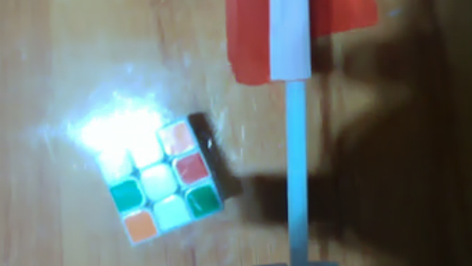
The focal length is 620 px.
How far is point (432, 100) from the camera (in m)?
0.382
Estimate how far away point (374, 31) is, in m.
0.382
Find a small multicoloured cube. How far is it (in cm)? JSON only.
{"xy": [158, 173], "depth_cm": 33.6}
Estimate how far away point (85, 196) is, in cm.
39.5
